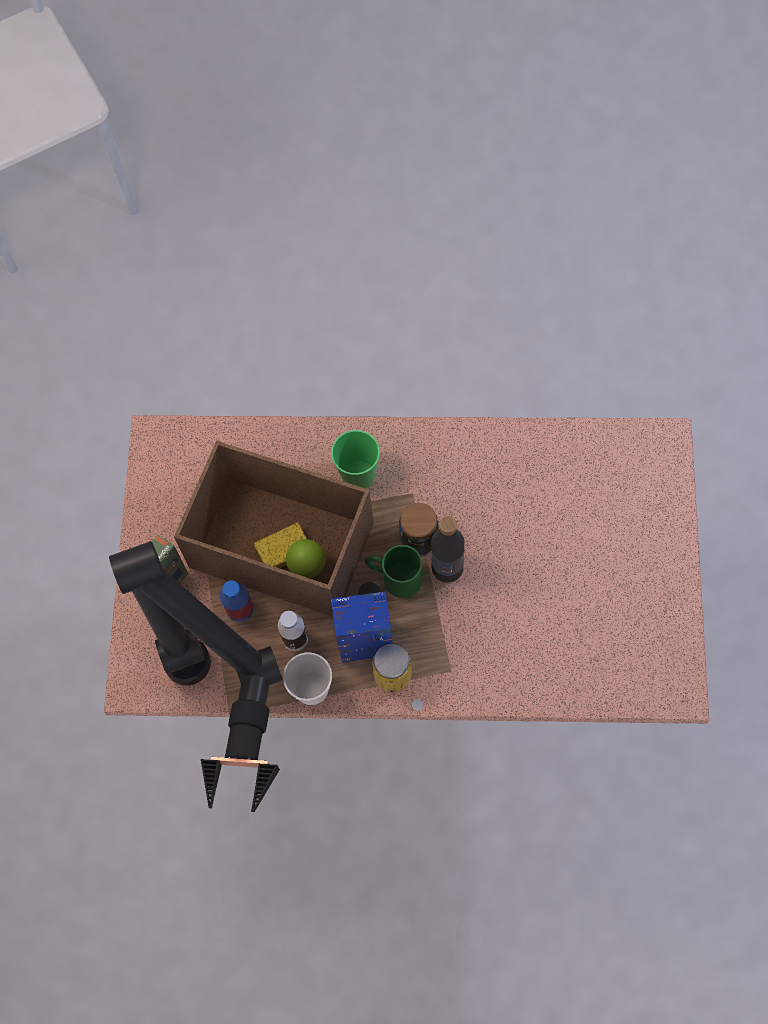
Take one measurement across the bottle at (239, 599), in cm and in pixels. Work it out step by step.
Actual span ≈ 5.2 cm
Opposite edges: (223, 606), (249, 595)
Span in the image = sqrt((249 - 223)^2 + (606 - 595)^2) = 28 px
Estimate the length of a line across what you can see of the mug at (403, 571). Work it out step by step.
Actual span ≈ 9.1 cm
Opposite edges: (387, 552), (418, 590)
Span in the image = sqrt((418 - 387)^2 + (590 - 552)^2) = 49 px
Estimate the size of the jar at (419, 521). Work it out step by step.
Actual span ≈ 8.3 cm
Opposite edges: (410, 546), (426, 504)
Span in the image = sqrt((426 - 410)^2 + (546 - 504)^2) = 45 px
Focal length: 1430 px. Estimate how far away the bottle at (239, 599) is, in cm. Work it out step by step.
Depth = focal length * actual span / span in the image = 1430 * 5.2 / 28 = 265.6 cm
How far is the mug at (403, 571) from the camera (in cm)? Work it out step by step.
Depth = focal length * actual span / span in the image = 1430 * 9.1 / 49 = 265.6 cm
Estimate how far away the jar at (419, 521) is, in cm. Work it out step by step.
Depth = focal length * actual span / span in the image = 1430 * 8.3 / 45 = 263.8 cm
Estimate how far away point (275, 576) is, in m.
2.561
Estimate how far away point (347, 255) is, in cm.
403.1
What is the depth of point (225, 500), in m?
2.764
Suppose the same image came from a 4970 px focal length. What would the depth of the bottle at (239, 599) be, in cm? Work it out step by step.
Depth = focal length * actual span / span in the image = 4970 * 5.2 / 28 = 923.0 cm
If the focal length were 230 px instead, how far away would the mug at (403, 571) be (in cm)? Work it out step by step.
Depth = focal length * actual span / span in the image = 230 * 9.1 / 49 = 42.7 cm
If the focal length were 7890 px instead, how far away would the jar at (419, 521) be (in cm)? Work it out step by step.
Depth = focal length * actual span / span in the image = 7890 * 8.3 / 45 = 1455.3 cm
